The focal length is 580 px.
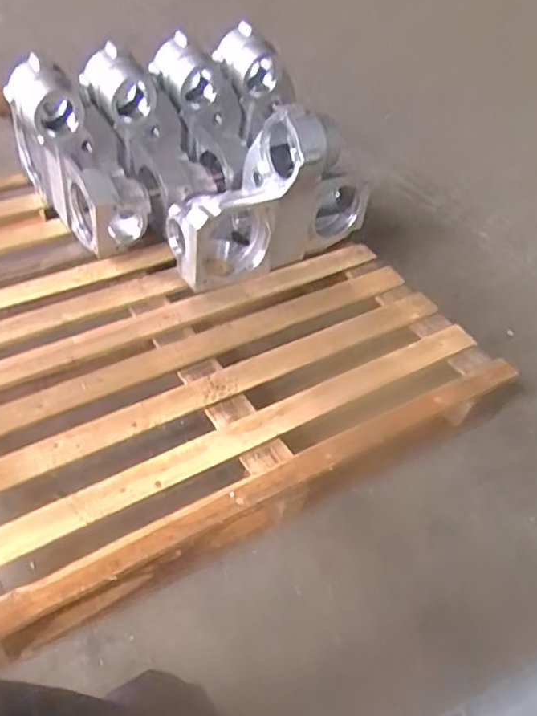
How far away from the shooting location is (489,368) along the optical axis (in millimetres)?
1208

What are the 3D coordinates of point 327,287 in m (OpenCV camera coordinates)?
(0.127, -0.153, 1.324)

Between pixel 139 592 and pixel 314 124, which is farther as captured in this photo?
pixel 314 124

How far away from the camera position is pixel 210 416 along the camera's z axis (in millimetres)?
1058

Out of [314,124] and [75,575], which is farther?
[314,124]

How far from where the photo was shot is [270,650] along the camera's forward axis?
99.1cm

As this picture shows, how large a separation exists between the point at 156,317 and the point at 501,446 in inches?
29.89

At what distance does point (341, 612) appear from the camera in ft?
3.391

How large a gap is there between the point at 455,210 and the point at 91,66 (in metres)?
1.083

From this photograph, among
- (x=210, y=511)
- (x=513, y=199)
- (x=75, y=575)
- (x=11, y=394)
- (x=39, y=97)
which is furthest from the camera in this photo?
(x=513, y=199)

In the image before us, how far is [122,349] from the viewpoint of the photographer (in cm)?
112.2

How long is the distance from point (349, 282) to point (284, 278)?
0.146 metres

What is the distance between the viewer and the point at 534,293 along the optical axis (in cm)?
161.2

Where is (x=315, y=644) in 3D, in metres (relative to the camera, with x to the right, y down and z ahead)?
(0.083, 0.509, 1.004)

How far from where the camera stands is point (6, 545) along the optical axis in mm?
812

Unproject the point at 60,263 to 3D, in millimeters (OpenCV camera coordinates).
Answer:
(-455, -206, 1256)

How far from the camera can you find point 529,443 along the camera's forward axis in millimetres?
1252

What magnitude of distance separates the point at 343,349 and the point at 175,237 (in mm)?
417

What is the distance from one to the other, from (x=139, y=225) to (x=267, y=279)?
0.300 m

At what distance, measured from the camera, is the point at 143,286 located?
125.8cm

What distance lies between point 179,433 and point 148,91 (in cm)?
73.1

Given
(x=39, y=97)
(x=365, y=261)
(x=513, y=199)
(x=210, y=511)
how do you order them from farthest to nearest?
1. (x=513, y=199)
2. (x=365, y=261)
3. (x=39, y=97)
4. (x=210, y=511)
